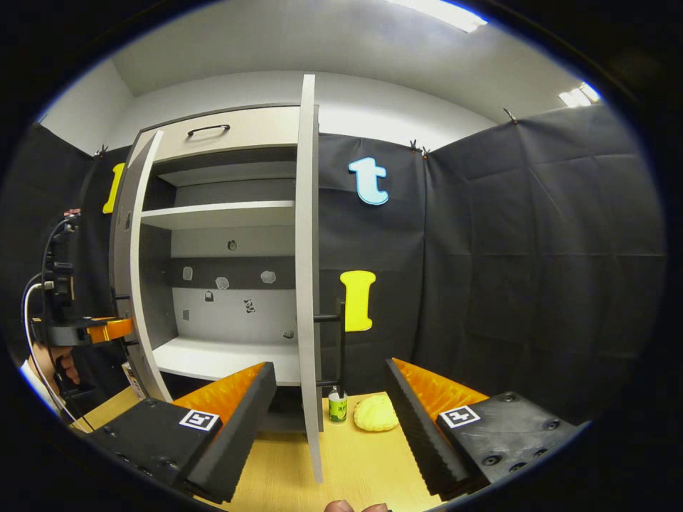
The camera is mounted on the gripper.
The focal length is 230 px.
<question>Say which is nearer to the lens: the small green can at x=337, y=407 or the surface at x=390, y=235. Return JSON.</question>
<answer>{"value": "small green can at x=337, y=407"}</answer>
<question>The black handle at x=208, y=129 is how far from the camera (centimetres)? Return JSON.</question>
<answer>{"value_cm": 38.9}</answer>
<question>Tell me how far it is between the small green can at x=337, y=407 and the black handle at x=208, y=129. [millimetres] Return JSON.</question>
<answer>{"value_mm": 951}</answer>
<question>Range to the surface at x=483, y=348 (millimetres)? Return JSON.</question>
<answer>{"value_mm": 754}</answer>
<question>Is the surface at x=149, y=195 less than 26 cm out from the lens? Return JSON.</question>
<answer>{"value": false}</answer>
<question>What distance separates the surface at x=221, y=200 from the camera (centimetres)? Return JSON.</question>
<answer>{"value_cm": 66.0}</answer>
